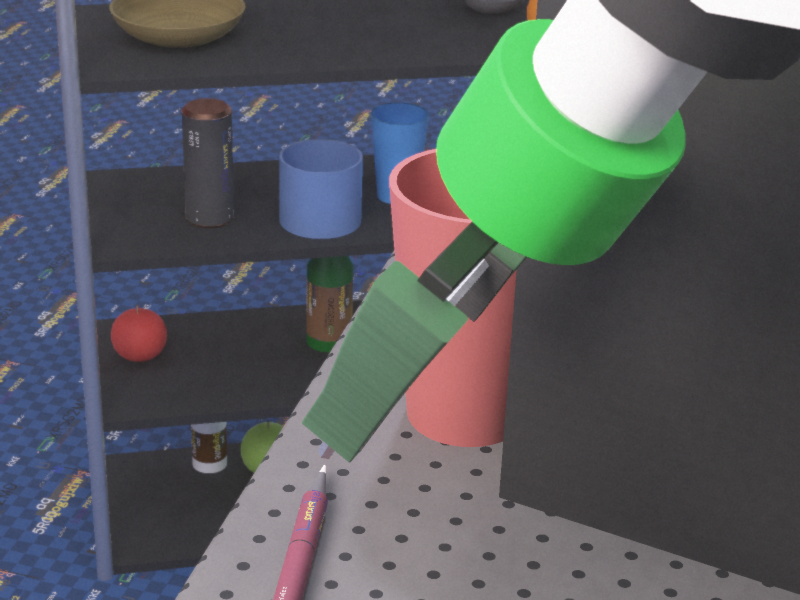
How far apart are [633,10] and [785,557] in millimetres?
290

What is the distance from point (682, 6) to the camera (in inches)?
15.43

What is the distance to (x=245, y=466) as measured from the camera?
6.802 ft

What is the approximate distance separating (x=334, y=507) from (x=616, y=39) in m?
0.292

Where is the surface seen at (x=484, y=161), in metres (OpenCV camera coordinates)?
(0.024, -0.039, 0.454)

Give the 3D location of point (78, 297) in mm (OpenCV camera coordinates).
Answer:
(-338, -3, 1704)

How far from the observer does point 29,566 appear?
6.248ft

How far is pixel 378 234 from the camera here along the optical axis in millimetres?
1771

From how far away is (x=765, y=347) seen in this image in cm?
58.1

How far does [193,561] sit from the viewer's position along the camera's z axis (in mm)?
1910

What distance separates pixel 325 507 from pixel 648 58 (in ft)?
0.932

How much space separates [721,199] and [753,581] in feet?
0.520

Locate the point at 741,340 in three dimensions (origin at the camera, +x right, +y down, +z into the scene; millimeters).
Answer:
(123, 15, 584)

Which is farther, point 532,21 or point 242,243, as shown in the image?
point 242,243

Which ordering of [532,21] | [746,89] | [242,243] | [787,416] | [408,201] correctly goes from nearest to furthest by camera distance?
[532,21] → [746,89] → [787,416] → [408,201] → [242,243]

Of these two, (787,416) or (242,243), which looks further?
(242,243)

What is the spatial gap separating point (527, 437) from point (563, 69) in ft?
0.790

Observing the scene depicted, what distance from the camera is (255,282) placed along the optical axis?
8.283 feet

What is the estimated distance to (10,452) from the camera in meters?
2.105

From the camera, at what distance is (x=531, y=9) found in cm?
172.0

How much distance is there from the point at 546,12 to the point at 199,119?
117.3 centimetres

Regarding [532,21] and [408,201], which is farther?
[408,201]

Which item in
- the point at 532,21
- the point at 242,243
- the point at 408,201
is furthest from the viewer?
the point at 242,243
